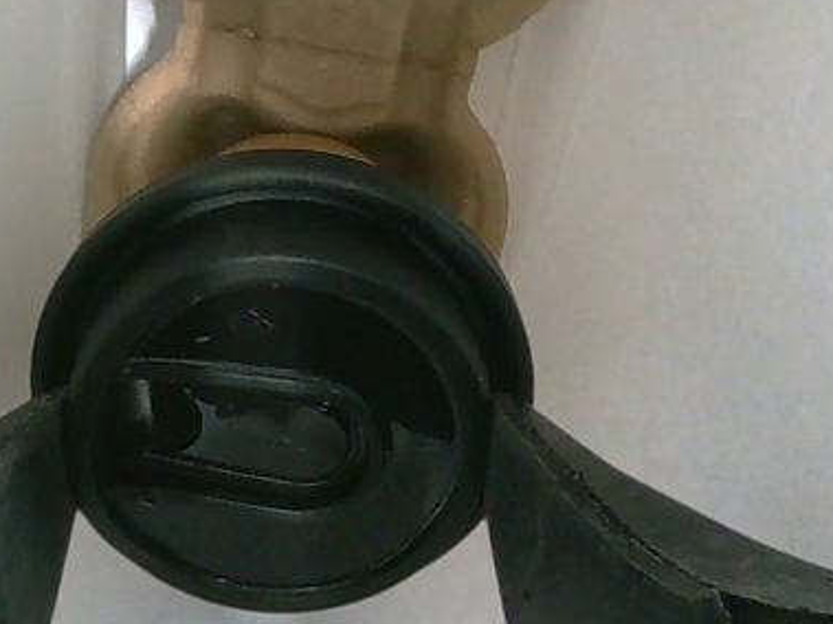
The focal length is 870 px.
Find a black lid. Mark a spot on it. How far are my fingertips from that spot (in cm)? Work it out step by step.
Where the fingertips would meet: pixel (277, 410), depth ≈ 14.9 cm
Black lid: pixel (284, 341), depth ≈ 13.7 cm
Forward = object depth - fingertip depth = 13.7 - 14.9 = -1.2 cm
Right of the fingertips ≈ 0.1 cm
Down from the fingertips ≈ -1.2 cm
Total distance = √(forward² + right² + down²) = √((-1.2)² + 0.1² + (-1.2)²) = 1.7 cm
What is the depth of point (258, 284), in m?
0.132
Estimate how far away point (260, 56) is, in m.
0.183
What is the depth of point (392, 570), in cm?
15.1
